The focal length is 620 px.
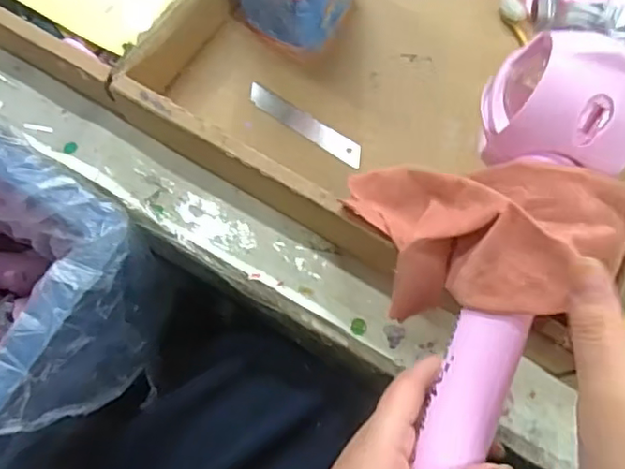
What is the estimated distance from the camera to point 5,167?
0.41 metres

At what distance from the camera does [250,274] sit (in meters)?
0.42

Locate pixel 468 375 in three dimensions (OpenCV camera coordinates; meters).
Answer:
(0.079, 0.071, 0.313)

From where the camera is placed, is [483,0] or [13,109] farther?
[483,0]

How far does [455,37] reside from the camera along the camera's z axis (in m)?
0.48

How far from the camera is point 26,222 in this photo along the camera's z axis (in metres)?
0.43

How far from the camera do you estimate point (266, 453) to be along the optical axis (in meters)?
0.43

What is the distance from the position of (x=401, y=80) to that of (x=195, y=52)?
15.9 centimetres

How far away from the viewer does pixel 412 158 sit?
44.3 centimetres

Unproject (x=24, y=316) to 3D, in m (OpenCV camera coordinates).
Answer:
(-0.172, 0.049, 0.383)

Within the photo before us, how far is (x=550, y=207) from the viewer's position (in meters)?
0.31

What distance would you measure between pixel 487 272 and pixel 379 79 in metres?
0.21

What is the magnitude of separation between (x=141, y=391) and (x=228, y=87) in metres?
0.24

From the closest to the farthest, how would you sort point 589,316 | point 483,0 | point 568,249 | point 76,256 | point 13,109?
point 589,316 < point 568,249 < point 76,256 < point 13,109 < point 483,0

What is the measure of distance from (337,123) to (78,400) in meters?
0.26

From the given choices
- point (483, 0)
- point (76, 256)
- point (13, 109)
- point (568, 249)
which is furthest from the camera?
point (483, 0)

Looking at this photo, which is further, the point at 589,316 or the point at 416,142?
the point at 416,142

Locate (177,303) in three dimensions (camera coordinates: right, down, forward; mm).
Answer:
(-117, 60, 551)

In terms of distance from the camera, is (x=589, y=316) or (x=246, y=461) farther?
(x=246, y=461)

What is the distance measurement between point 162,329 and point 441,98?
0.31 metres

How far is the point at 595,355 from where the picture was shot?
248mm

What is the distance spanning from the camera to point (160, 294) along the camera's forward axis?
21.24 inches

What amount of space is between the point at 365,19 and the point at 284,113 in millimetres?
113
